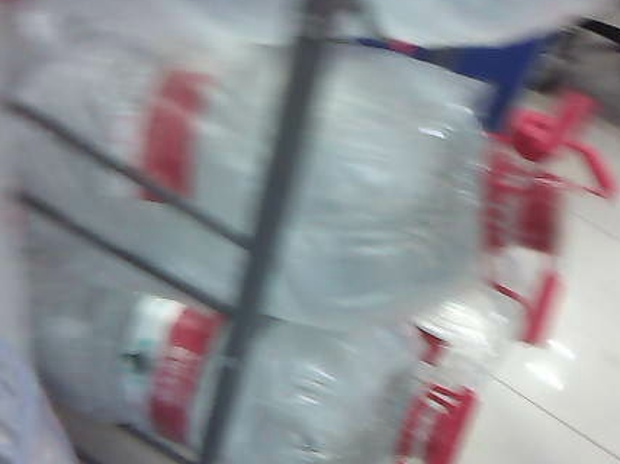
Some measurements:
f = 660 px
**Tell me how far into the scene pixel (603, 412) sits, measured from the camera. Use millimetres.**
1102 mm

**Compute the depth of pixel (574, 338) in camera coordinates. Use millimetres.**
1214 mm

**Range to pixel (314, 379)? Use millimetres.**
681 mm

**How far would I have to move to get from pixel (603, 412) to pixel (5, 242) in a straight line? Use millimetres.**
1086 mm

**Determine whether pixel (121, 424) is positioned at a distance of less than 300 mm from the camera. (yes/no)**
no

**Report the point-to-point distance between pixel (577, 2) and pixel (121, 424). Use millimetres.**
677 mm

**Nearer to camera: pixel (5, 242), or pixel (577, 2)?**
pixel (5, 242)

**What distance separates pixel (339, 28) from the camera? Use millimetres.**
342 mm

